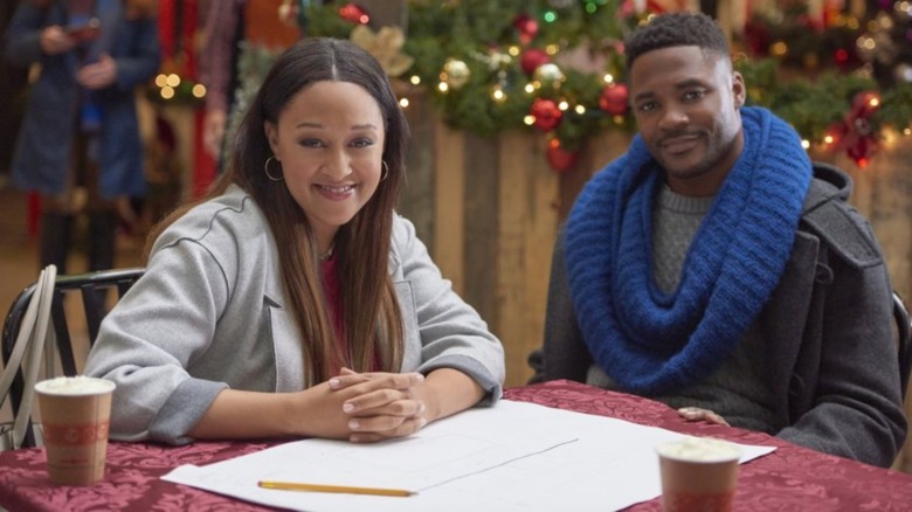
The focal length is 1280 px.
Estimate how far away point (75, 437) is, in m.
1.412
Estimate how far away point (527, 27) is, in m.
4.402
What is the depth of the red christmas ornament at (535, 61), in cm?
385.9
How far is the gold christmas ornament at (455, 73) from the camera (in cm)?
385.4
